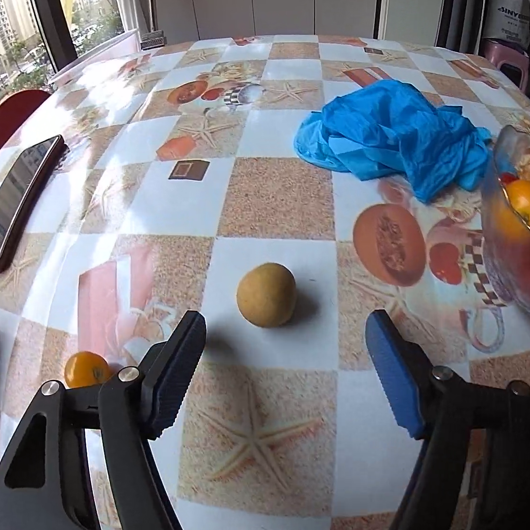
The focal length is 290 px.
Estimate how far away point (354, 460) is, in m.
0.090
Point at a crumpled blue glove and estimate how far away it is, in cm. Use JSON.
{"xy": [391, 139], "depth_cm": 15.0}
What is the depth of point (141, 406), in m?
0.062
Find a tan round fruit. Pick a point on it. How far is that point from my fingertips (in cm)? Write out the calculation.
Where the fingertips would meet: pixel (287, 322), depth ≈ 12.9 cm
Tan round fruit: pixel (266, 294), depth ≈ 11.1 cm
Forward = object depth − fingertip depth = 11.1 − 12.9 = -1.8 cm
Right of the fingertips ≈ -0.8 cm
Down from the fingertips ≈ -1.6 cm
Distance = √(forward² + right² + down²) = √((-1.8)² + (-0.8)² + (-1.6)²) = 2.5 cm
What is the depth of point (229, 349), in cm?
12.0
